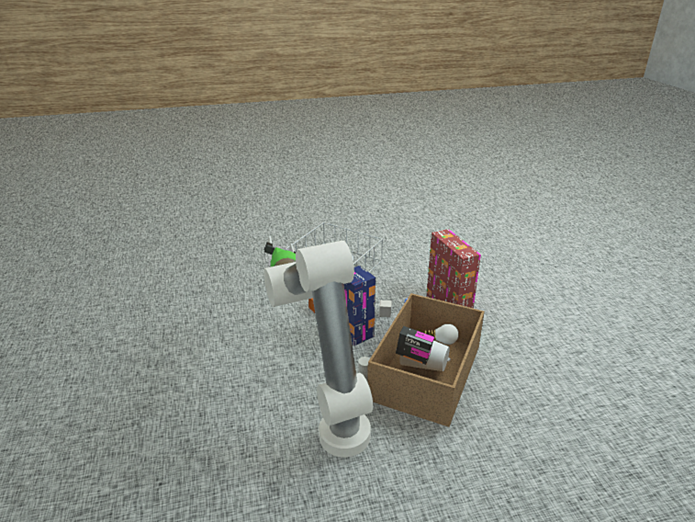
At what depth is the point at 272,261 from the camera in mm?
1238

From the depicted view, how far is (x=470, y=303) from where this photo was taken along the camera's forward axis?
148.2 cm

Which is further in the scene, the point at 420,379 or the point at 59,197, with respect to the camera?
the point at 59,197

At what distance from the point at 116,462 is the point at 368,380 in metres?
0.56

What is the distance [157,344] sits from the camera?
144.6cm

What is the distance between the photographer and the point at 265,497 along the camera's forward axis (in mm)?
1045

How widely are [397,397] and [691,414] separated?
0.68 metres

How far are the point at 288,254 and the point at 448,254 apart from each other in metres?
0.47

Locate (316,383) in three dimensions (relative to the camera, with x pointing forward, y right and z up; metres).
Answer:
(1.312, -0.077, -0.303)

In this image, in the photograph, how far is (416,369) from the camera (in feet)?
4.42

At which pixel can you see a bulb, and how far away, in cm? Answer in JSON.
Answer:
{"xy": [444, 334], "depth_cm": 133.3}

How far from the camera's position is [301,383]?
4.305 ft

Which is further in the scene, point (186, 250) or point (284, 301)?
point (186, 250)

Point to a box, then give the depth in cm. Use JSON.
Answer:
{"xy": [452, 269], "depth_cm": 144.9}

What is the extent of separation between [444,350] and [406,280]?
44.2 centimetres

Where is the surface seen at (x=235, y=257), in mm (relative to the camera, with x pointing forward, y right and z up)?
(1837, -387, 11)

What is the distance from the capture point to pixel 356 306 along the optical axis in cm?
136.7

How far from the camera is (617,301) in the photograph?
5.237 ft

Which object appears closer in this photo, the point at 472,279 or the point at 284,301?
the point at 284,301
